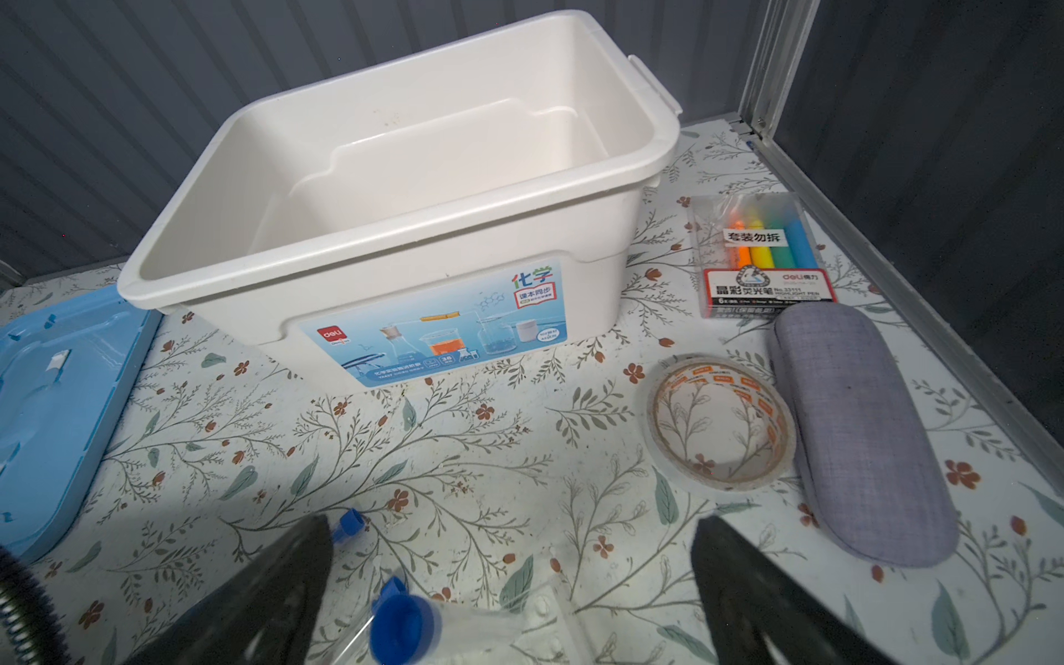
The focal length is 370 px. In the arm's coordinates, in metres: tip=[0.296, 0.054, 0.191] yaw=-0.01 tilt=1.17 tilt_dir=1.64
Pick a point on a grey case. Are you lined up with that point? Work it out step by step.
Grey case: at (870, 469)
Spot straight below the gripper: (562, 604)
Error right in the picture ≈ 0.180 m
Error up in the picture ≈ 0.052 m
Picture right, in the arm's axes = (cos(yaw), sin(yaw)) = (cos(-0.01), sin(-0.01)) = (1.000, -0.010)
Picture up, in the arm's axes = (-sin(yaw), cos(yaw)) = (0.010, 1.000)
Move = error right × picture right + error up × picture up = 0.180 × (1.000, -0.010) + 0.052 × (0.010, 1.000) = (0.181, 0.050) m
Target = tip + move = (0.296, 0.054) + (0.181, 0.050) = (0.477, 0.104) m
Length of the move = √(0.181² + 0.050²) = 0.188 m
Lined up (within 0.02 m)? 0.188 ≥ 0.02, so no
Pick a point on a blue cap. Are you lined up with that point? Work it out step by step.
Blue cap: at (404, 619)
Spot straight below the gripper: (562, 604)
Error right in the picture ≈ -0.032 m
Error up in the picture ≈ -0.014 m
Picture right, in the arm's axes = (cos(yaw), sin(yaw)) = (cos(-0.01), sin(-0.01)) = (1.000, -0.010)
Picture up, in the arm's axes = (-sin(yaw), cos(yaw)) = (0.010, 1.000)
Move = error right × picture right + error up × picture up = -0.032 × (1.000, -0.010) + (-0.014) × (0.010, 1.000) = (-0.032, -0.014) m
Target = tip + move = (0.296, 0.054) + (-0.032, -0.014) = (0.264, 0.040) m
Length of the move = √((-0.032)² + (-0.014)²) = 0.035 m
Lined up (within 0.02 m)? 0.035 ≥ 0.02, so no
